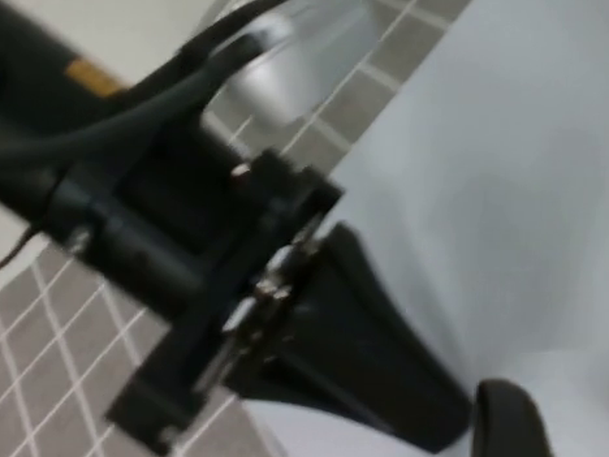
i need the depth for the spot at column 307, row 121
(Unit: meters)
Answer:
0.43
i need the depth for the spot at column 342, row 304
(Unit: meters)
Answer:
0.24
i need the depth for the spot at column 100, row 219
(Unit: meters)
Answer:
0.22
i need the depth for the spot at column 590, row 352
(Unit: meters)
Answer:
0.23
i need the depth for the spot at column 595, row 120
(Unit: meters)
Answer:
0.29
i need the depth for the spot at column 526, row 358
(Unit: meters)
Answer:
0.25
